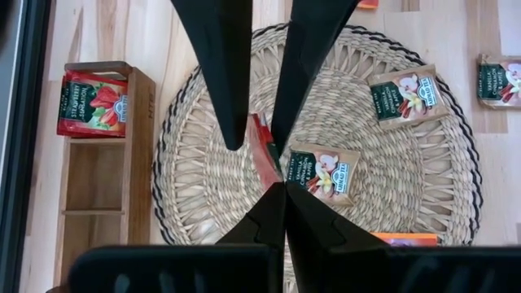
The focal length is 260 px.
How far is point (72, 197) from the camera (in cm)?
28.6
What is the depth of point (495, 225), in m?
0.290
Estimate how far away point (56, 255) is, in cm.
27.3
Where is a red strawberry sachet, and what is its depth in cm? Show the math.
Position in the image: (93, 101)
Edges: (90, 136), (97, 76)
Size in the image = √((97 − 90)² + (136 − 76)²) = 60 px
Actual size ≈ 6.7 cm
Depth = focal length × actual size / size in the image = 260 × 6.7 / 60 = 29.0 cm
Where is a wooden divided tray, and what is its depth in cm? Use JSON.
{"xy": [109, 187], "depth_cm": 31.8}
